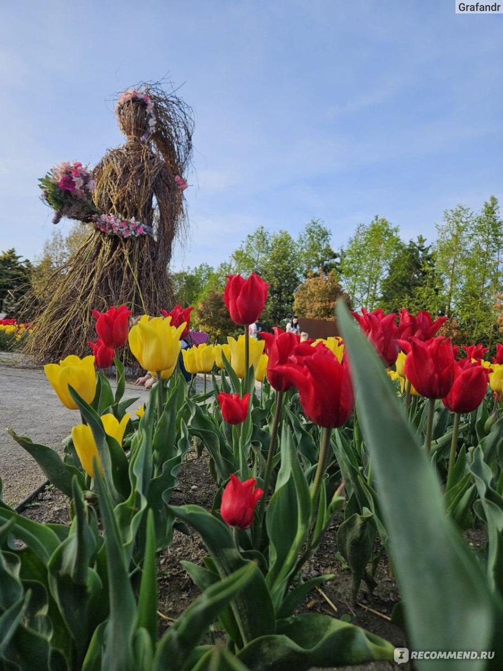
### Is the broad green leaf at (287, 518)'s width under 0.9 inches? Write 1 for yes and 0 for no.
0

